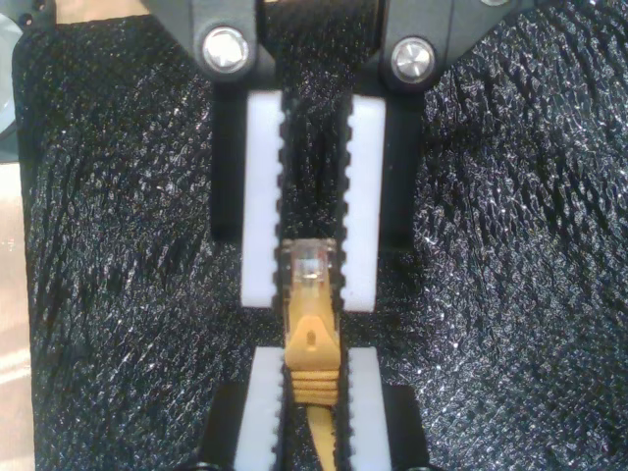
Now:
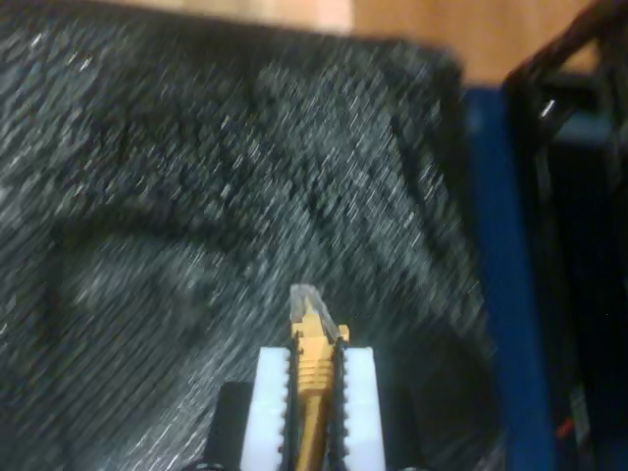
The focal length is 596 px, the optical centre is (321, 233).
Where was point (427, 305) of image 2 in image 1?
out of view
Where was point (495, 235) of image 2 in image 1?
out of view
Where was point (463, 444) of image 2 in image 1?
out of view
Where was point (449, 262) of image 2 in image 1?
out of view
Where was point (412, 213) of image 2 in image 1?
out of view
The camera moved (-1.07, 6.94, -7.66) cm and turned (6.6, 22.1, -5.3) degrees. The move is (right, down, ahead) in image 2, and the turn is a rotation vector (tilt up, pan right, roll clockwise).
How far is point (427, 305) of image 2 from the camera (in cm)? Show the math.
Match in image 1: out of view, so can't triangulate
Depth by eye ≈ 49.0 cm
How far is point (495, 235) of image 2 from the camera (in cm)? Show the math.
Match in image 1: out of view, so can't triangulate
Depth by eye ≈ 52.0 cm
